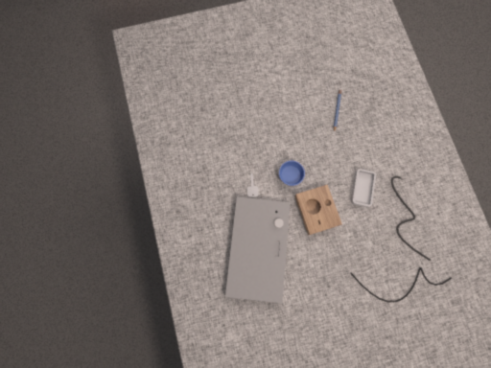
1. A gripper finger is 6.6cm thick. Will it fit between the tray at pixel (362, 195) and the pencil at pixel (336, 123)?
yes
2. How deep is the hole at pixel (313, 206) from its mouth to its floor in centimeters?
roughly 1.8cm
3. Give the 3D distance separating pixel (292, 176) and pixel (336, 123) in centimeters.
roughly 16.7cm
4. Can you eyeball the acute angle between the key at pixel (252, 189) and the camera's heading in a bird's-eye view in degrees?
roughly 6 deg
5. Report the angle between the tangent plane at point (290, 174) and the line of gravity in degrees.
roughly 90 deg
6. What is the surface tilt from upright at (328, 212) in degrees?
roughly 90 deg
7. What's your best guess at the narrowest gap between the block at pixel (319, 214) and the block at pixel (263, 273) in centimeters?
roughly 1.7cm
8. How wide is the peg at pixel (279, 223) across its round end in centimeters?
roughly 1.9cm
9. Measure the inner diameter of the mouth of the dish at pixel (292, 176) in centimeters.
roughly 5.4cm
